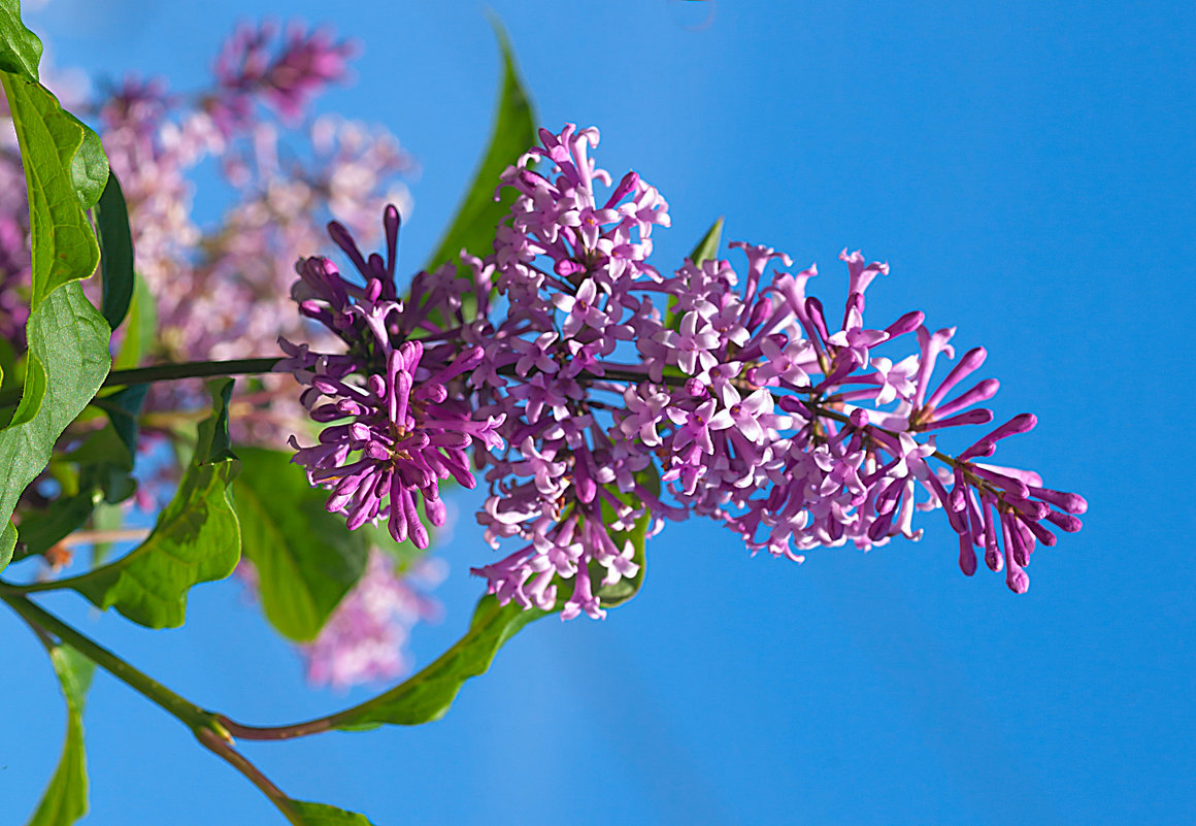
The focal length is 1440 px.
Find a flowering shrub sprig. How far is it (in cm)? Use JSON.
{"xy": [643, 399], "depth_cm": 25.3}
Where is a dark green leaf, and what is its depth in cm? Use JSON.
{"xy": [490, 170], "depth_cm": 35.7}
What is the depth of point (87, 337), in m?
0.238
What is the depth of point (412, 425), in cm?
24.6
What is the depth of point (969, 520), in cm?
26.0
